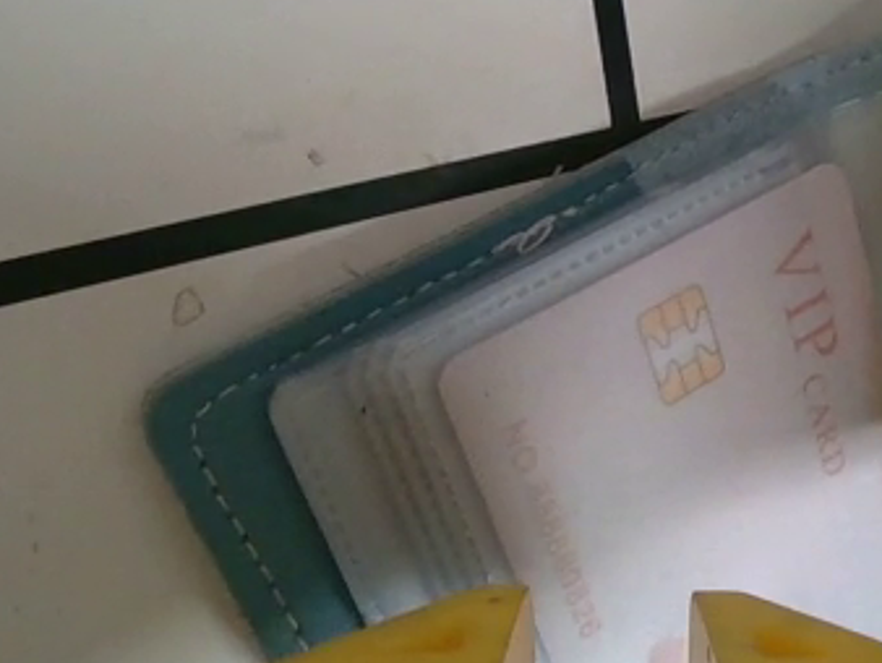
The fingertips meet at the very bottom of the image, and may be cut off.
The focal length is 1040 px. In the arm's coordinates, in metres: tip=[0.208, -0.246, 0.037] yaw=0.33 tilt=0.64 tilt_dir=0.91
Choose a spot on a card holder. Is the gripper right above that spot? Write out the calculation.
Card holder: at (241, 492)
Where the gripper would land: (523, 569)
Gap right in the image ≈ -0.027 m
Gap up in the image ≈ 0.011 m
Image right, in the arm's axes = (cos(yaw), sin(yaw)) = (cos(0.33), sin(0.33)) = (0.946, 0.324)
Image up, in the arm's axes = (-sin(yaw), cos(yaw)) = (-0.324, 0.946)
Move = gap right * image right + gap up * image up = -0.027 * (0.946, 0.324) + 0.011 * (-0.324, 0.946) = (-0.029, 0.002) m
New position = tip + move = (0.208, -0.246) + (-0.029, 0.002) = (0.179, -0.244) m
Distance to move = sqrt((-0.029)^2 + 0.002^2) = 0.029 m
Lined up (within 0.02 m)? 0.029 >= 0.02, so no
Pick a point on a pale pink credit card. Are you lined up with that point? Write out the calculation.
Pale pink credit card: at (679, 465)
Where the gripper would land: (523, 569)
Gap right in the image ≈ 0.020 m
Gap up in the image ≈ 0.008 m
Image right, in the arm's axes = (cos(yaw), sin(yaw)) = (cos(0.33), sin(0.33)) = (0.946, 0.324)
Image up, in the arm's axes = (-sin(yaw), cos(yaw)) = (-0.324, 0.946)
Move = gap right * image right + gap up * image up = 0.020 * (0.946, 0.324) + 0.008 * (-0.324, 0.946) = (0.016, 0.014) m
New position = tip + move = (0.208, -0.246) + (0.016, 0.014) = (0.224, -0.232) m
Distance to move = sqrt(0.016^2 + 0.014^2) = 0.021 m
Lined up (within 0.02 m)? 0.021 >= 0.02, so no
